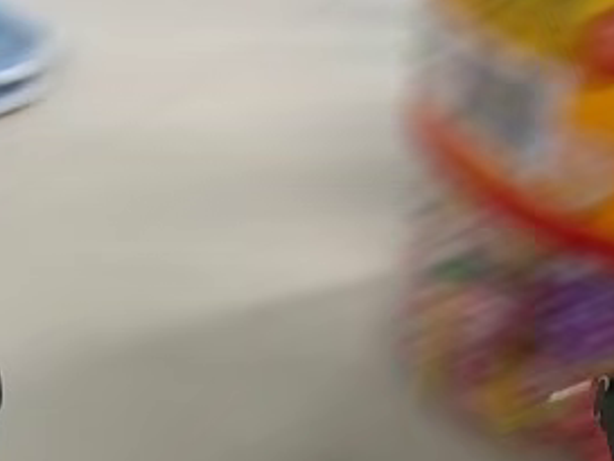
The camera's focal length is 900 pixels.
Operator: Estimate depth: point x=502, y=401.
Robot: about 22.9 cm
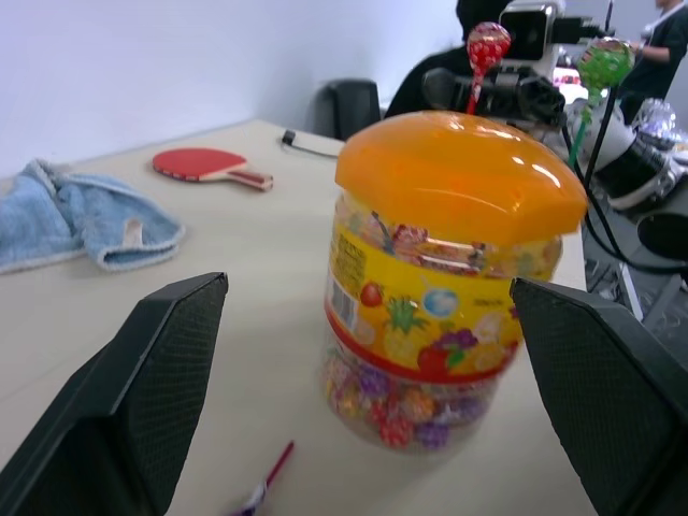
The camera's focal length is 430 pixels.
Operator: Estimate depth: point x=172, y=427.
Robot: about 7.0 cm
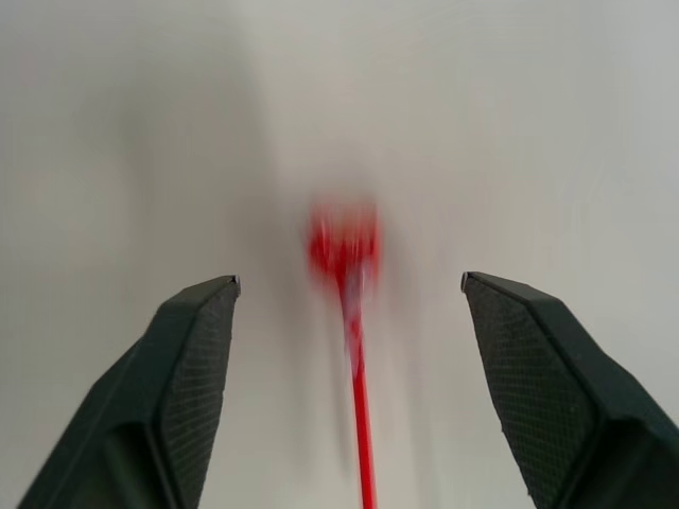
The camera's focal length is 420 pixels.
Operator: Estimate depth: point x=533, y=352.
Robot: about 7.1 cm
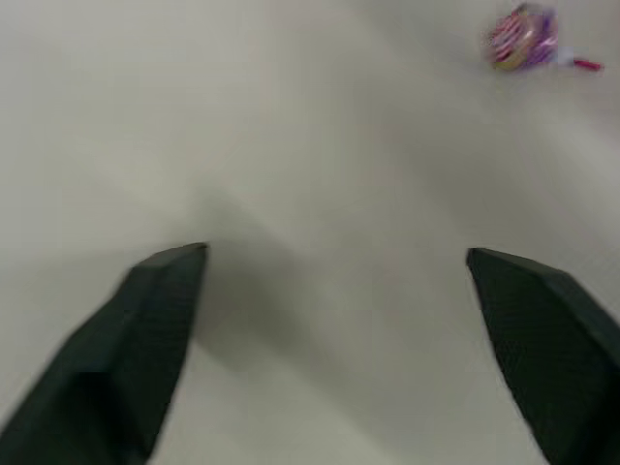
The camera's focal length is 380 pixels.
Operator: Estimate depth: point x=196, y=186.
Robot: about 11.1 cm
